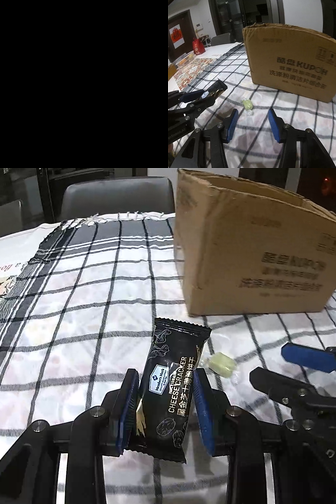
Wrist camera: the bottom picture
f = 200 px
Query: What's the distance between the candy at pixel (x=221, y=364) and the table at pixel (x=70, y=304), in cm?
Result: 20.1 centimeters
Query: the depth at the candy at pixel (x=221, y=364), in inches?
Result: 7.2 inches
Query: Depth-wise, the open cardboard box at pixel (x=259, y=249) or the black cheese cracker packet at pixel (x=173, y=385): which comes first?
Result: the black cheese cracker packet
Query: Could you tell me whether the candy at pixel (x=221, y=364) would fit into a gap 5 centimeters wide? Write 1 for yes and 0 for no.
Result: 1
